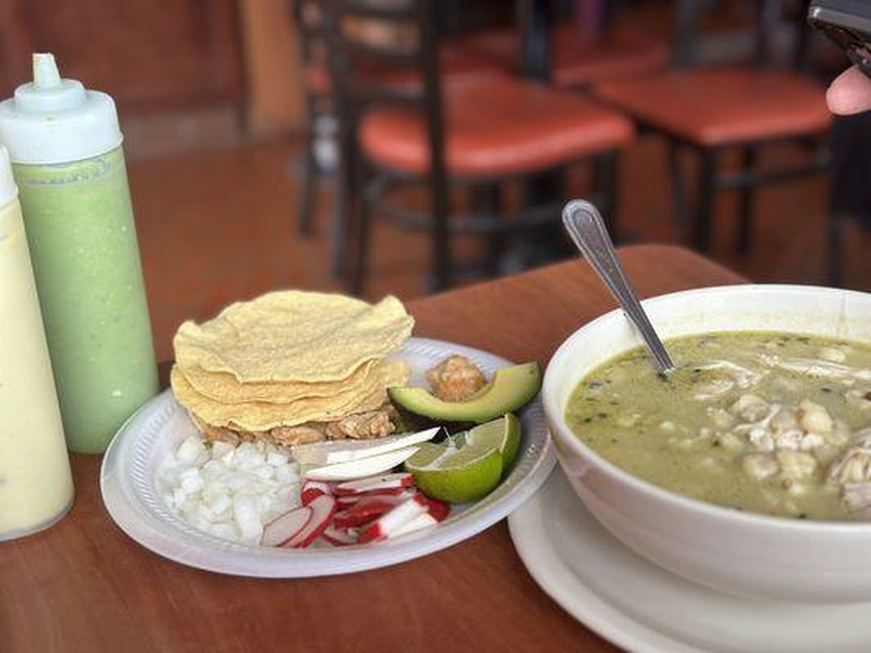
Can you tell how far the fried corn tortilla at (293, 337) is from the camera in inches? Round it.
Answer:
39
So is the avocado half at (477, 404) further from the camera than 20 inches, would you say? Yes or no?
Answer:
yes
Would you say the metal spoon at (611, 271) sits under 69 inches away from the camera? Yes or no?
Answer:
yes
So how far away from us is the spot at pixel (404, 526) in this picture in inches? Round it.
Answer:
34
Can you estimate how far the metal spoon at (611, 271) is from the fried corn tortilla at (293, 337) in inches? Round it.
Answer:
7
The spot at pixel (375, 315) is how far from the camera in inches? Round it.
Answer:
40
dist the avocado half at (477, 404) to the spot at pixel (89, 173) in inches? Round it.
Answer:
9
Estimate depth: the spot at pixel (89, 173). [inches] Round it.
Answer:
35
